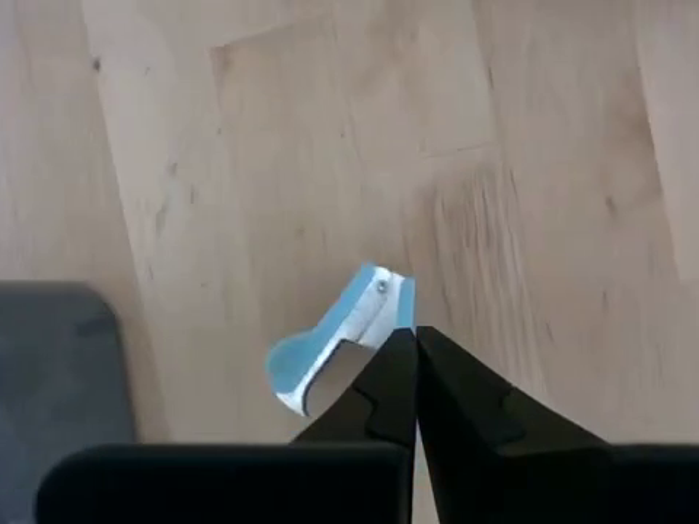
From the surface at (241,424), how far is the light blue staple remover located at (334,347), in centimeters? Close to 5.7 centimeters.
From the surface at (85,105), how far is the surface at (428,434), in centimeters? Close to 17.7 centimeters.
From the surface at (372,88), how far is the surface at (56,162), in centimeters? Close to 12.6 centimeters.
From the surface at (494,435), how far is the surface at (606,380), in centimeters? Close to 11.6 centimeters.
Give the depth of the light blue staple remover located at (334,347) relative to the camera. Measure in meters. I'd say 0.150 meters.
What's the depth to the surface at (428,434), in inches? Roughly 3.4 inches from the viewpoint.
